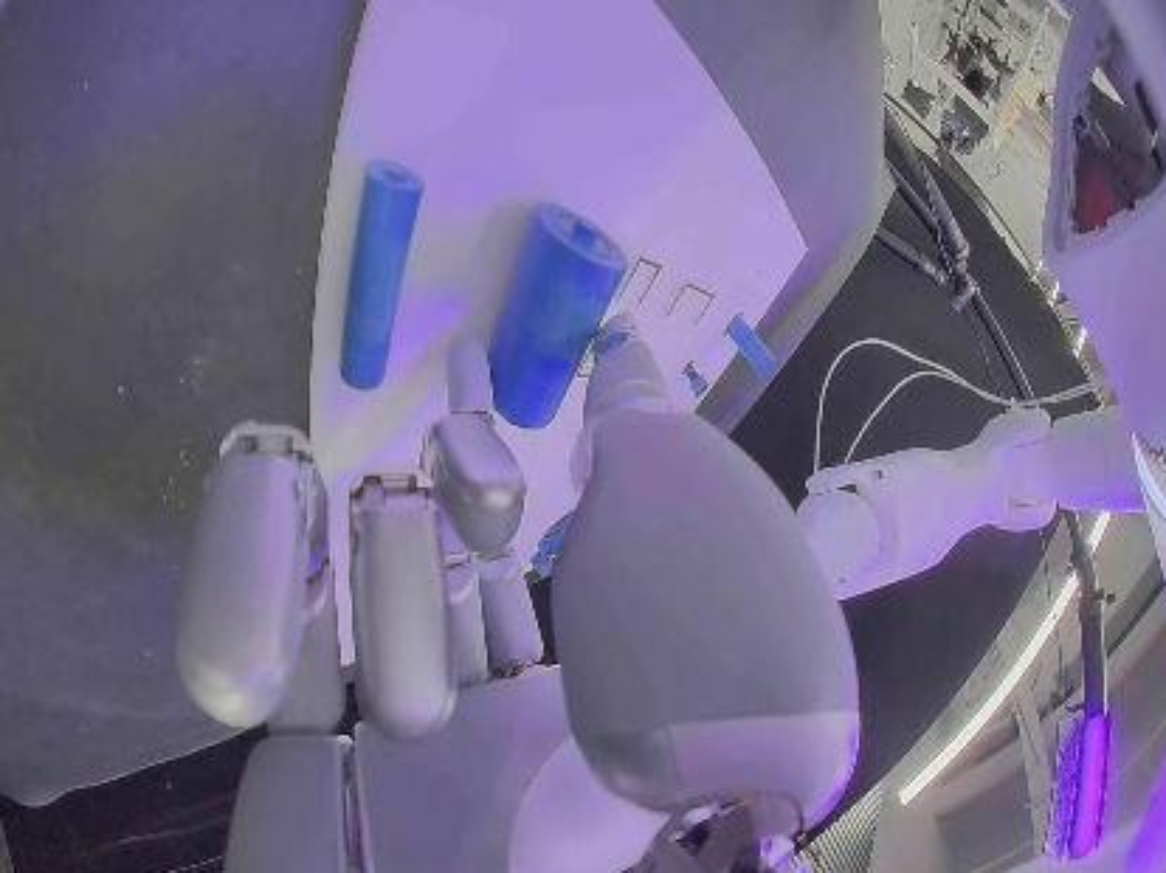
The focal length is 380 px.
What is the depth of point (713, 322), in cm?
26.3
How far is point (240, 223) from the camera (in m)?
0.07
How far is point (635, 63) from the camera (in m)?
0.10
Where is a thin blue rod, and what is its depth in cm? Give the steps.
Location: (381, 274)
Opposite edges: (359, 386), (396, 164)
Span in the image = √((396 − 359)² + (386 − 164)²) = 225 px
Real span ≈ 4.8 cm
Distance from the camera = focal length × real span ÷ span in the image = 380 × 4.8 ÷ 225 = 8.1 cm
